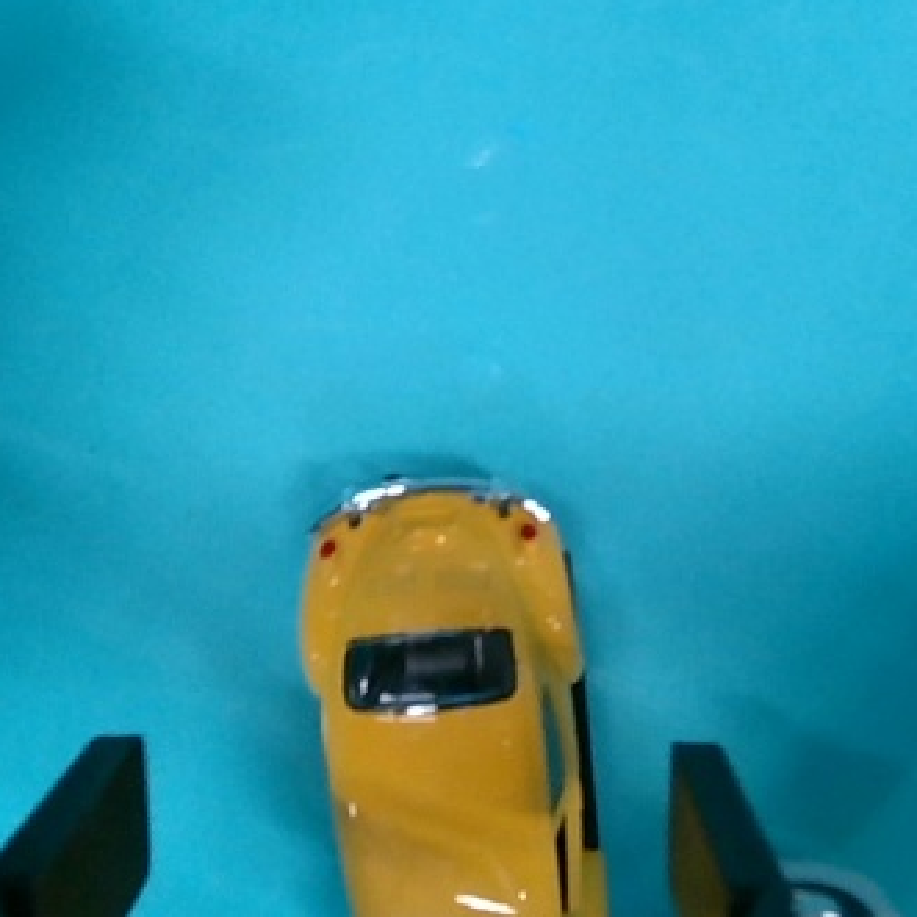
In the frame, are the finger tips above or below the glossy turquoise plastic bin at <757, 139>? In the frame, the finger tips are below the glossy turquoise plastic bin at <757, 139>.
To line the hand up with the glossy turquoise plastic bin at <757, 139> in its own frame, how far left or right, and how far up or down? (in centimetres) Move 5.4 cm right and 9.8 cm up.
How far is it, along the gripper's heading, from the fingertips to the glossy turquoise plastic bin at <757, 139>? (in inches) Around 0.7 in to go.
